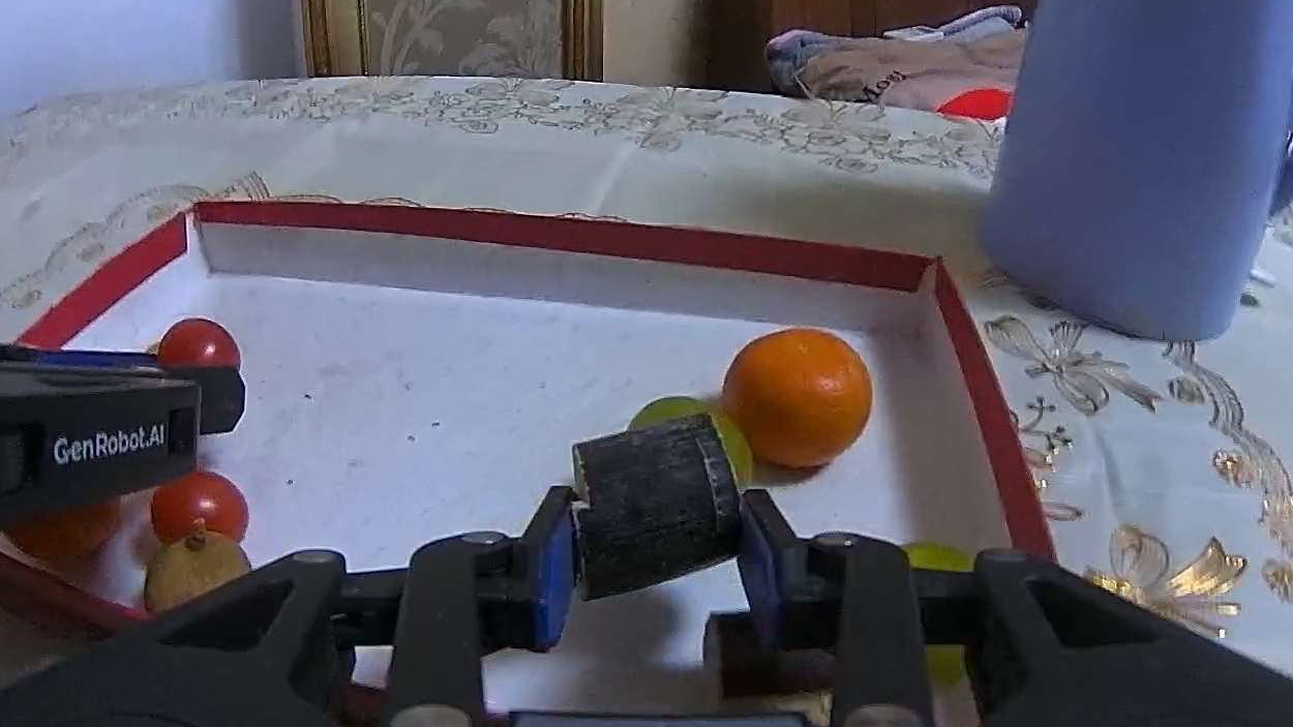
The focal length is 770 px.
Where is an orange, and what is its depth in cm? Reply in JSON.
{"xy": [795, 391], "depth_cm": 21.0}
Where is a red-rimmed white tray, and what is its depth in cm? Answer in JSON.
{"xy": [428, 358], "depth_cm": 26.5}
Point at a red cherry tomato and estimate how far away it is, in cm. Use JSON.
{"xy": [192, 503], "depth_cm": 16.9}
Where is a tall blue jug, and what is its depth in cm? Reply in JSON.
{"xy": [1146, 162], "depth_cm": 27.7}
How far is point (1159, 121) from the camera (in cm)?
26.9
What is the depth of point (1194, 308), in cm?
29.2
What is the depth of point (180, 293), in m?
0.289
